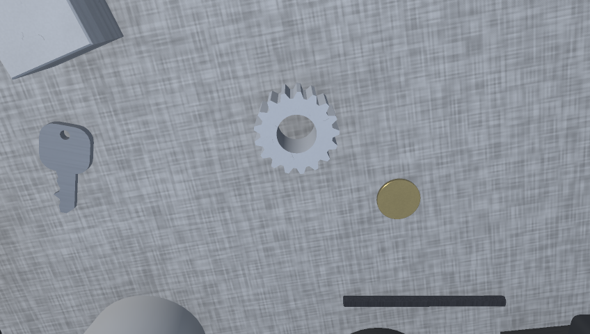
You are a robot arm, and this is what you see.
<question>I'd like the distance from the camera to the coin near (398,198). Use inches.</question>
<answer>around 7.9 inches</answer>
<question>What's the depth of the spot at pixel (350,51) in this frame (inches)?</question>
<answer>around 7.2 inches</answer>
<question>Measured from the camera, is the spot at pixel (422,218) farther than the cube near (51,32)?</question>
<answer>yes</answer>
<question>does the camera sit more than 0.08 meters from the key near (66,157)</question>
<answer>yes</answer>
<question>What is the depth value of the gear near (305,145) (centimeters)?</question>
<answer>around 18.3 centimeters</answer>
